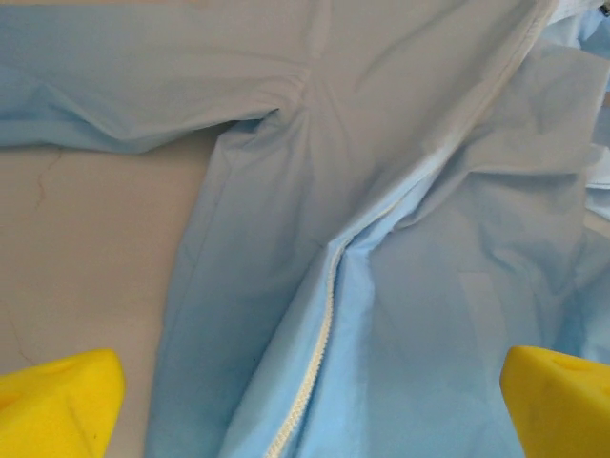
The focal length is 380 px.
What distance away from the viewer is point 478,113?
30.7 centimetres

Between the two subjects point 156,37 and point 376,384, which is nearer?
point 376,384

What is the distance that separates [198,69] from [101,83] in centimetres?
8.7

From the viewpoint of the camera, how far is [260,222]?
0.989ft

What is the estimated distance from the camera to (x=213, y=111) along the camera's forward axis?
0.31 metres

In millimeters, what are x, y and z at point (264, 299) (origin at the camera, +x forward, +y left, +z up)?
(281, 31, -53)

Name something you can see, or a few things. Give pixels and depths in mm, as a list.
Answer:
- zipper teeth (324, 334): 237 mm

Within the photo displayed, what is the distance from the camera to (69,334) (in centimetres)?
25.7

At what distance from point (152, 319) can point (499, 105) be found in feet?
1.17

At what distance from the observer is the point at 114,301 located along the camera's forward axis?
272 millimetres

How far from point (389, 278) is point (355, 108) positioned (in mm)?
165

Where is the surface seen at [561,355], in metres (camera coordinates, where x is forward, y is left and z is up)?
(0.081, -0.056, -0.028)

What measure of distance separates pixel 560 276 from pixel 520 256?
0.131 ft

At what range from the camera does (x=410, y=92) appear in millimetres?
363

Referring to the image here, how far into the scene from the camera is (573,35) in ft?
1.36

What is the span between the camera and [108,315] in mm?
267

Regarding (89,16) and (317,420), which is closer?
(317,420)
